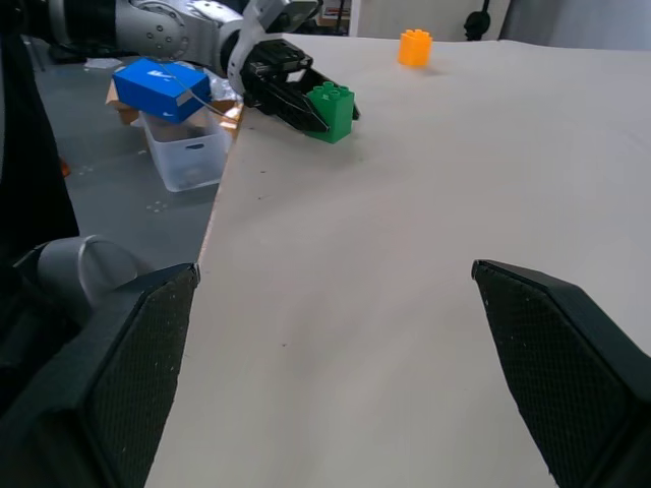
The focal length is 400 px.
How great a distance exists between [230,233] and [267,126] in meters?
0.167

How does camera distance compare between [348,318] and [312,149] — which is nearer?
[348,318]

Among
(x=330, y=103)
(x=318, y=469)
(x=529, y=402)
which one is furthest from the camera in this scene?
(x=330, y=103)

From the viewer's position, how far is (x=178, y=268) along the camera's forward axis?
0.095 m

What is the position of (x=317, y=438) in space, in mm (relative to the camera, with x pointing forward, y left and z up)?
(163, 1, -80)

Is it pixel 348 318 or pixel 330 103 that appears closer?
pixel 348 318

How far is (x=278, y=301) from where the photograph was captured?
0.703ft

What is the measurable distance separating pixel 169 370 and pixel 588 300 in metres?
0.081

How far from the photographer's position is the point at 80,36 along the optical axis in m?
0.360

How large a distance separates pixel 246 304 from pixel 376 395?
0.262 feet

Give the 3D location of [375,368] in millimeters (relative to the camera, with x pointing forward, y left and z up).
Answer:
(188, -26, -59)

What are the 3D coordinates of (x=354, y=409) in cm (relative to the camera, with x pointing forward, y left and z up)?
(17.3, -1.5, -7.2)

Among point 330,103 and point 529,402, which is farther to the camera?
point 330,103

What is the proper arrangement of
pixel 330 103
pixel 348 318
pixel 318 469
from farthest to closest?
pixel 330 103, pixel 348 318, pixel 318 469

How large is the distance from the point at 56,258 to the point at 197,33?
25.3 cm

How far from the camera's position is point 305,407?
17.3 cm

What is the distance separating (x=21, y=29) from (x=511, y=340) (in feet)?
1.482

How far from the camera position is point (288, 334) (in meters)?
0.200

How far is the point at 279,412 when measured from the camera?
0.170 meters

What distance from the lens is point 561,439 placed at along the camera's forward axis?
0.068 meters

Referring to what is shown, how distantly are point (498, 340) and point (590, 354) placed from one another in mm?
30

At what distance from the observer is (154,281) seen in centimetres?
8.3

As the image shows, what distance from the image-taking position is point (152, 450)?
0.074m
